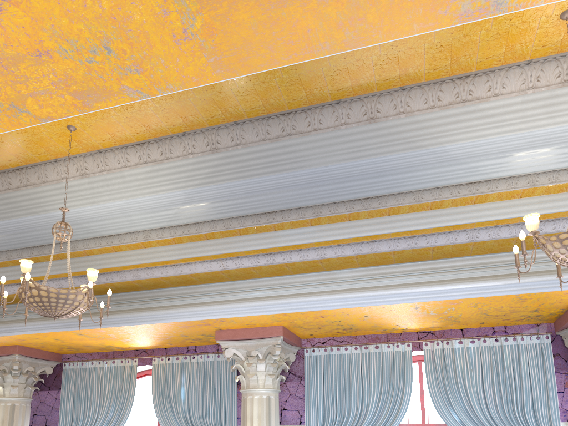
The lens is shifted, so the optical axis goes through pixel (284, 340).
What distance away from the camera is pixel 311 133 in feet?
15.8

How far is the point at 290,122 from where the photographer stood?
4825mm

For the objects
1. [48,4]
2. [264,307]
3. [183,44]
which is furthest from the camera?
[264,307]

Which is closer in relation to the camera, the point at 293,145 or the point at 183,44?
the point at 183,44

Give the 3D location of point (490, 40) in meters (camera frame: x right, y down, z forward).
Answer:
(1.72, -2.50, 3.95)

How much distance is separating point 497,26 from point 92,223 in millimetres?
4856

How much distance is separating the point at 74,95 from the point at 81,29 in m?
0.40

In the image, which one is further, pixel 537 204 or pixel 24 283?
pixel 537 204

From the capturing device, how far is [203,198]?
555cm

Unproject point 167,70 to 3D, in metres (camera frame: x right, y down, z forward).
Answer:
(-0.49, -1.13, 1.98)

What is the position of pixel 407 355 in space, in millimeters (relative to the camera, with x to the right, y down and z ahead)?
(1869, 228, 7163)

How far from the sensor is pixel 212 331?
7.16 metres

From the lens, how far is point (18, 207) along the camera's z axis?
236 inches

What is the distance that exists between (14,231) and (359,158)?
4.67m

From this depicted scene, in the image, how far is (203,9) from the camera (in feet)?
5.55

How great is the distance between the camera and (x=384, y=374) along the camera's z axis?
23.5 ft

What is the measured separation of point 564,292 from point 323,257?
272cm

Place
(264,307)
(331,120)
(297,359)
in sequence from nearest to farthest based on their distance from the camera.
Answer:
(331,120) → (264,307) → (297,359)

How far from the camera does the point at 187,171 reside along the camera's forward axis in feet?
17.3

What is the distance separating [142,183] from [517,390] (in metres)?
5.61

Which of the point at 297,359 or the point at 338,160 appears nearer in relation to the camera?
the point at 338,160

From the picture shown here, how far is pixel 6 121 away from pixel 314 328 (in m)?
5.13

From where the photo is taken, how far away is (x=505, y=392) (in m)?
6.70
